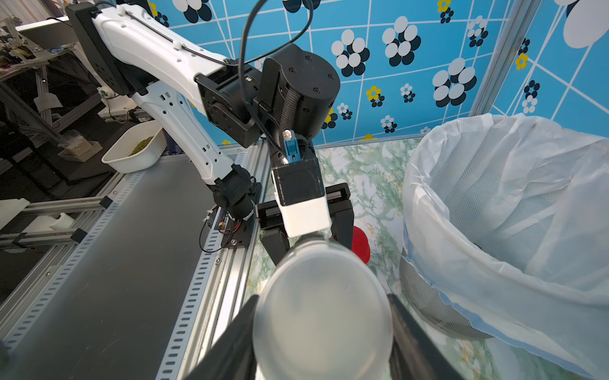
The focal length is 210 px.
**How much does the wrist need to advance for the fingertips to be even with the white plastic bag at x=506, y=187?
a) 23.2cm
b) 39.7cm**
a

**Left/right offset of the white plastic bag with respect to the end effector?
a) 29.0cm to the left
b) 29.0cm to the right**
b

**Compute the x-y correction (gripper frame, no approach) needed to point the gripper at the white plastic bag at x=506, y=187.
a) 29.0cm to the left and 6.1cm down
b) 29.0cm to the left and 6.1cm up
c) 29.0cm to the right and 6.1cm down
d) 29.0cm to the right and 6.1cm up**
c

